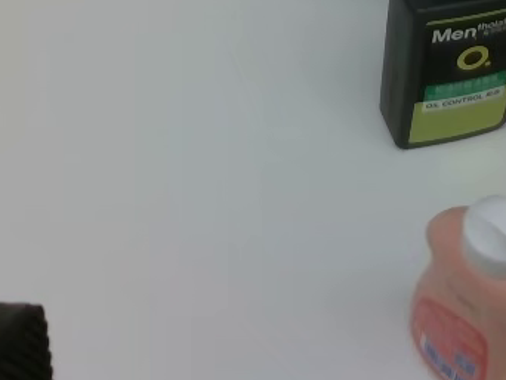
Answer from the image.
Does the end effector need a leftward or rightward shift to align with the pink bottle located at <480, 305>?
A: right
B: left
A: right
How far forward of the tool tip is the pink bottle located at <480, 305>, along the tool axis?
A: 8.7 cm
B: 21.4 cm
C: 13.6 cm
B: 21.4 cm
